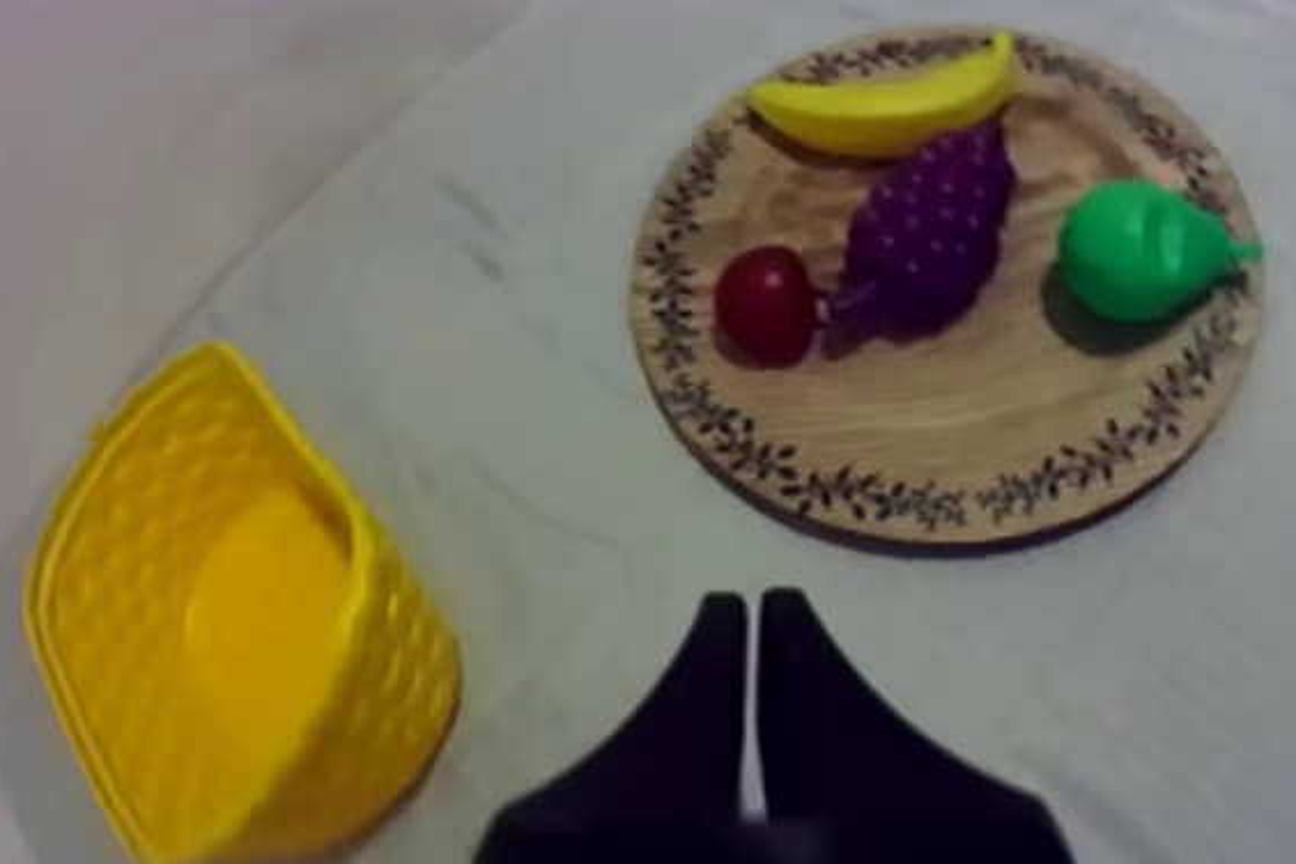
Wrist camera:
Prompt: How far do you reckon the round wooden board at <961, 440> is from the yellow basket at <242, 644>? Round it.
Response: 0.40m

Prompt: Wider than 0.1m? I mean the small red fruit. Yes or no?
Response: No

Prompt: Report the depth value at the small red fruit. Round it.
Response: 0.40m

